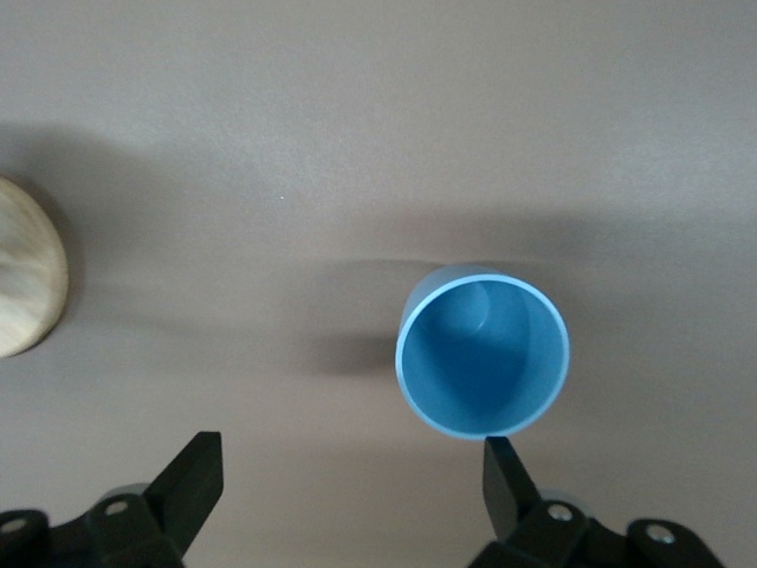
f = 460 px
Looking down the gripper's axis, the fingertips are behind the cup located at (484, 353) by 12.9 cm.
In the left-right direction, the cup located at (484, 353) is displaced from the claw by 7.5 cm right.
